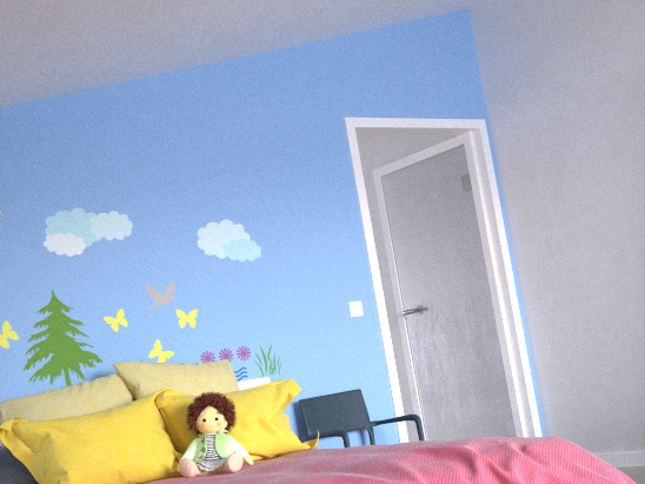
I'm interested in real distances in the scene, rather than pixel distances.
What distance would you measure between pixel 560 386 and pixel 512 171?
1.30m

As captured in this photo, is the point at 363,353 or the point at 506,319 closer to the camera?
the point at 363,353

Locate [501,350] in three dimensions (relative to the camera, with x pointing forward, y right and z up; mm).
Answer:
(6140, 1071, -646)

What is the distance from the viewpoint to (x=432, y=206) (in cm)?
657

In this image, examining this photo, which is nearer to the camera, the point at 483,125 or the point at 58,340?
the point at 58,340

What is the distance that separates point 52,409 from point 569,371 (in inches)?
117

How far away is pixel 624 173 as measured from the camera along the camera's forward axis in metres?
5.45

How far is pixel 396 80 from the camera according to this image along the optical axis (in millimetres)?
5959

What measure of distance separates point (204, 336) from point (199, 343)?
0.14 feet

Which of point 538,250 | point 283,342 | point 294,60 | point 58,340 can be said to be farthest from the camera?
point 538,250

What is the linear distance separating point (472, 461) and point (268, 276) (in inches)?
92.5

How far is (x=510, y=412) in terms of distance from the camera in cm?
612

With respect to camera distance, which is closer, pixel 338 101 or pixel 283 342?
pixel 283 342

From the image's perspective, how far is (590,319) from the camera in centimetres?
571

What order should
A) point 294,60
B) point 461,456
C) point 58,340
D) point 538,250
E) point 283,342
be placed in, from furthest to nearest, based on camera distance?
point 538,250 → point 294,60 → point 283,342 → point 58,340 → point 461,456

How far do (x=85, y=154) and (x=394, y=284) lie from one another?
2628mm

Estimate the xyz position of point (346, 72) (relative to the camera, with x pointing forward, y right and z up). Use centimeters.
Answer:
(578, 14, 93)

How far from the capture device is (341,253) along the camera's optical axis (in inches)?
217

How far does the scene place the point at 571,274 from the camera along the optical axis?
5806 mm

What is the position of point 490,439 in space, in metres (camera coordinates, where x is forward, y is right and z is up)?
(3.35, 0.55, -0.65)

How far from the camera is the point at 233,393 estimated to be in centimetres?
433

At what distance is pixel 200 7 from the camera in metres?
4.21

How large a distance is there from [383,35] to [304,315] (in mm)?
1731
